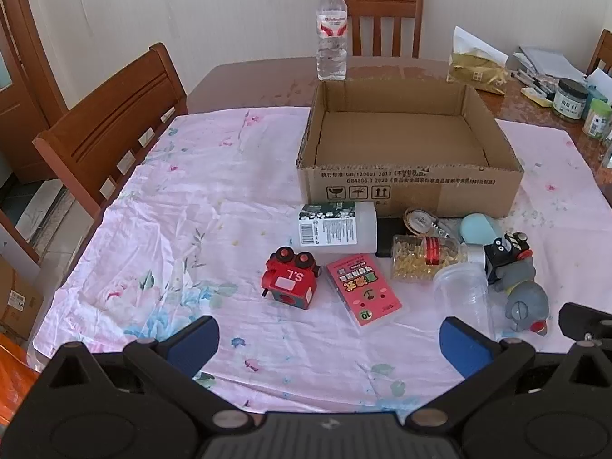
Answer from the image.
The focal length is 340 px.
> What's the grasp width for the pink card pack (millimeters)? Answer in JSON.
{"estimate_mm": 47}
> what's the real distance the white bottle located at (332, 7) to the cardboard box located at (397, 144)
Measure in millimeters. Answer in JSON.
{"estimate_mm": 320}
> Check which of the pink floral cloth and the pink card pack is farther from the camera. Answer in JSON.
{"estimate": "pink floral cloth"}
